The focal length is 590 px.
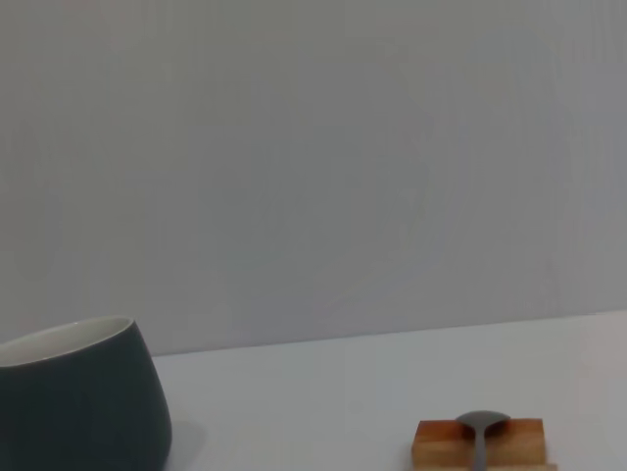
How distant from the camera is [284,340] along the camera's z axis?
1.763 ft

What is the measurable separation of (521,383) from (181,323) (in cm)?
31.0

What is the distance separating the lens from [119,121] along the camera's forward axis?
51.0cm

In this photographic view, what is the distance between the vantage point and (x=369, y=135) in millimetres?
482

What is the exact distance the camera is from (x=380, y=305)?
0.515m

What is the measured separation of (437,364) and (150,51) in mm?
337

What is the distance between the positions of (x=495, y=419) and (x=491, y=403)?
0.067 meters

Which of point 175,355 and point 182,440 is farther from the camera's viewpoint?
point 175,355

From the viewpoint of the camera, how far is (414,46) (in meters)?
0.460

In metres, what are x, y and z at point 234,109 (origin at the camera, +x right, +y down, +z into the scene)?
(-0.071, -0.106, 0.492)

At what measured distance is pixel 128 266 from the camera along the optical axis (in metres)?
0.546

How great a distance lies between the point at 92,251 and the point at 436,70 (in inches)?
13.48

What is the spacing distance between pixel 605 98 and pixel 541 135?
0.052 m

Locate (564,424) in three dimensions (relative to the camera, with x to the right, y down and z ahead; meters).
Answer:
(0.132, 0.101, 0.322)

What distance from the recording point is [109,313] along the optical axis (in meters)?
0.565

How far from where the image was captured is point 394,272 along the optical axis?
50.6 centimetres

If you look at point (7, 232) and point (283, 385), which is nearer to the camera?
point (283, 385)

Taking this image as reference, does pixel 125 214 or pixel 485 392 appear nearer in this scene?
pixel 485 392

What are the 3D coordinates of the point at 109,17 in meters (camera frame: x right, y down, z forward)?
(-0.172, -0.179, 0.488)

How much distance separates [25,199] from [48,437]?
0.314 m

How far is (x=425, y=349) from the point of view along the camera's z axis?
46.6 cm
